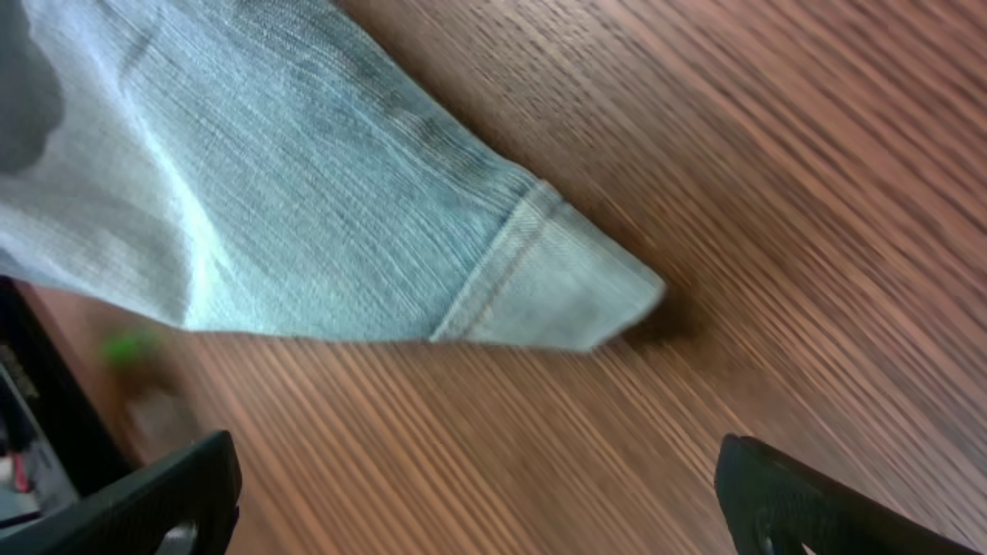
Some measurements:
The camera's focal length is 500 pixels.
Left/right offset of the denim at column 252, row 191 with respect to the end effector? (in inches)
3.2 to the left
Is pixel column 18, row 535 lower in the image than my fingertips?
yes
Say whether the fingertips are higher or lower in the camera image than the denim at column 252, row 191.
lower
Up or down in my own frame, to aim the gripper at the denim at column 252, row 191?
up
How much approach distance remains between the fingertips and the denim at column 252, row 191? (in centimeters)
9.6
